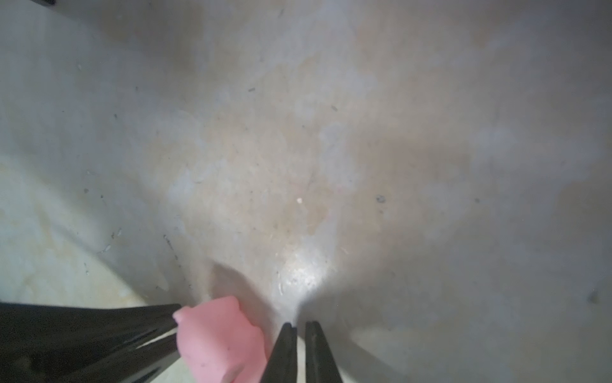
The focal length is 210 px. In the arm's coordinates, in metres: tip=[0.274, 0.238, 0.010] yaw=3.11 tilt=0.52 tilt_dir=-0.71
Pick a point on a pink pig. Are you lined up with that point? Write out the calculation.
Pink pig: at (220, 342)
Going straight down, the gripper lands at: (313, 324)
Offset right in the image ≈ -0.034 m
Offset up in the image ≈ -0.003 m
Image right, in the arm's axes = (cos(yaw), sin(yaw)) = (cos(3.11), sin(3.11)) = (-1.000, 0.032)
Image up, in the arm's axes = (-sin(yaw), cos(yaw)) = (-0.032, -1.000)
Move = offset right * image right + offset up * image up = -0.034 * (-1.000, 0.032) + (-0.003) * (-0.032, -1.000) = (0.034, 0.002) m
Target = tip + move = (0.274, 0.238) + (0.034, 0.002) = (0.308, 0.240) m
Distance to move = sqrt(0.034^2 + 0.002^2) = 0.034 m
Lined up (within 0.02 m)? 0.034 >= 0.02, so no
